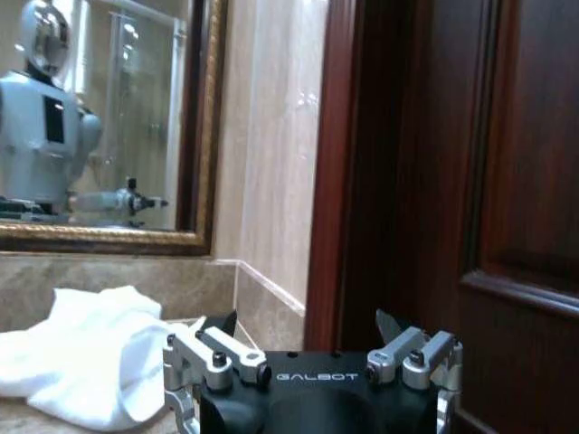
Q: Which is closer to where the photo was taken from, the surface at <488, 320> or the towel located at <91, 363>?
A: The surface at <488, 320>
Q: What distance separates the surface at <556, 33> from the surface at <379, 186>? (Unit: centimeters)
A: Approx. 23.9 centimeters
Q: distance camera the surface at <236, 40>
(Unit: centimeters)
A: Approx. 80.3 centimeters
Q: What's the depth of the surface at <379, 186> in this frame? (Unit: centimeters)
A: Approx. 47.1 centimeters
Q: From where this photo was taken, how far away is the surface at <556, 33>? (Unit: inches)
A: Approx. 12.5 inches
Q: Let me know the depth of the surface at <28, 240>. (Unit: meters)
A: Approx. 0.594 meters
